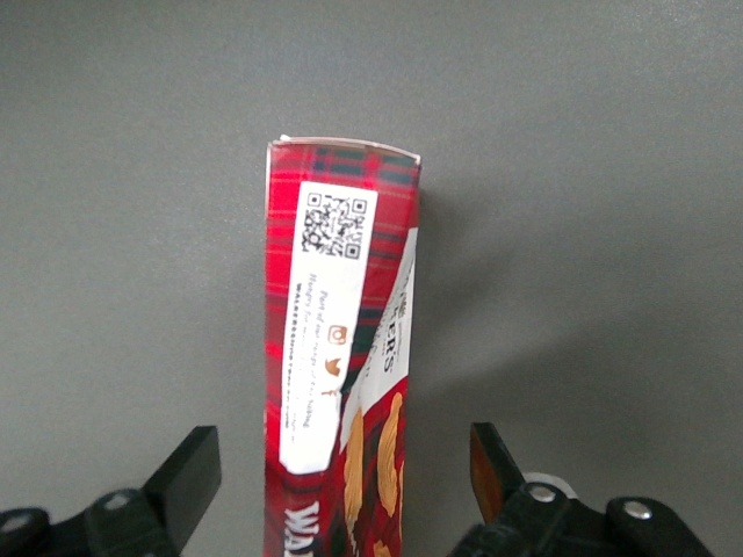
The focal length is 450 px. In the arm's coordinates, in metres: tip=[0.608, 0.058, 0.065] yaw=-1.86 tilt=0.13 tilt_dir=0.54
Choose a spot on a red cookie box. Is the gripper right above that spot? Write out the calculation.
Red cookie box: pixel (337, 324)
Going straight down, the gripper lands at: (341, 428)
Offset right in the image ~ 0.007 m
Offset up in the image ~ 0.046 m
Image right, in the arm's axes = (cos(yaw), sin(yaw)) = (cos(-1.86), sin(-1.86)) = (-0.285, -0.958)
Image up, in the arm's axes = (-sin(yaw), cos(yaw)) = (0.958, -0.285)
Move = offset right * image right + offset up * image up = 0.007 * (-0.285, -0.958) + 0.046 * (0.958, -0.285) = (0.042, -0.020) m
Target = tip + move = (0.608, 0.058) + (0.042, -0.020) = (0.650, 0.038) m
Length of the move = sqrt(0.042**2 + (-0.020)**2) = 0.047 m
Lined up (within 0.02 m)? 0.047 >= 0.02, so no
